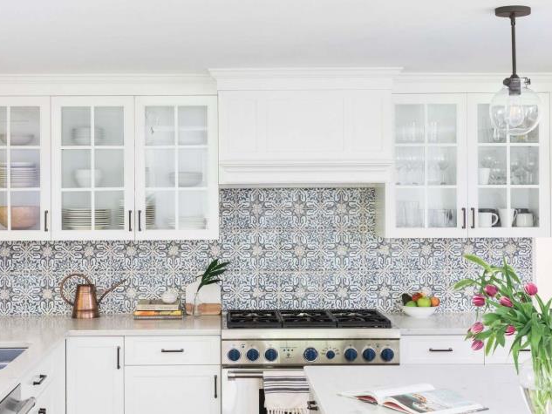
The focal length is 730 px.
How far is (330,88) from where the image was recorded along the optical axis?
4.18m

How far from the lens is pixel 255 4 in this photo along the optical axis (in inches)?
112

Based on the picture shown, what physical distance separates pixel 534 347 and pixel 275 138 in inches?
90.2

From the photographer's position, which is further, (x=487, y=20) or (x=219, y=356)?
(x=219, y=356)

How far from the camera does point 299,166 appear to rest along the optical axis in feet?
13.8

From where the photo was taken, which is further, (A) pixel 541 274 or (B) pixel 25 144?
(A) pixel 541 274

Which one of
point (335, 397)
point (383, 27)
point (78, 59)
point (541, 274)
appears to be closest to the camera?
point (335, 397)

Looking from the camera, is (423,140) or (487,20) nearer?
(487,20)

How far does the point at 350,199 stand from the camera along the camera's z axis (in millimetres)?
4675

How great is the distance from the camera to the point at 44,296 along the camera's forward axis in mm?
4647

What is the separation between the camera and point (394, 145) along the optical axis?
4.32m

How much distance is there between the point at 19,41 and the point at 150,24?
0.72m

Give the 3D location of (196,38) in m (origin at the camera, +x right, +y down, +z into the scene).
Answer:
(-0.37, -0.78, 3.42)

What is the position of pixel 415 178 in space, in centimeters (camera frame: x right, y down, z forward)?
(83, -17, 435)

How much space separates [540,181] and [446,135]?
0.62 meters

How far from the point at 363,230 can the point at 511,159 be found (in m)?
1.00

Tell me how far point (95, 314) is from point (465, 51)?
2.65 meters

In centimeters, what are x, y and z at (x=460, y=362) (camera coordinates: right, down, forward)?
(105, 88, 416)

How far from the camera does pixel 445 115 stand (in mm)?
4361

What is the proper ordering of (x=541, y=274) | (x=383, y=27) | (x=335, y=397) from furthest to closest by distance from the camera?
(x=541, y=274) > (x=383, y=27) > (x=335, y=397)

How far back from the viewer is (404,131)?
436 cm

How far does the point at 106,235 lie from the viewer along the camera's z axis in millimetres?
4330

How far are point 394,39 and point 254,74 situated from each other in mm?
976
